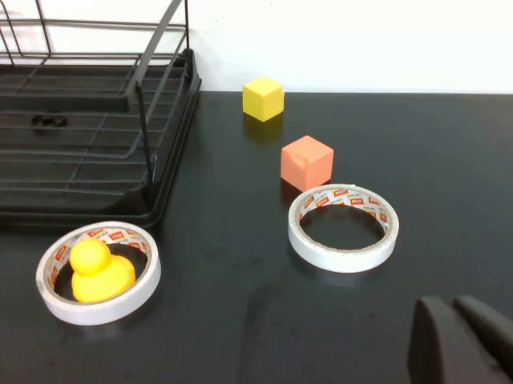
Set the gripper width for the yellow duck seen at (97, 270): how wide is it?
4.7 centimeters
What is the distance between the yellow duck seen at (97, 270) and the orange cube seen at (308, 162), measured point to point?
23.2 centimeters
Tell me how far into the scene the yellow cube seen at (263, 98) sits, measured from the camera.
60.3 centimeters
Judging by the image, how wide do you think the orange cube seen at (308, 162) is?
5.4 centimeters
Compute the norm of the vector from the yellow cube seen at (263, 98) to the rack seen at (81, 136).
22.0 centimeters
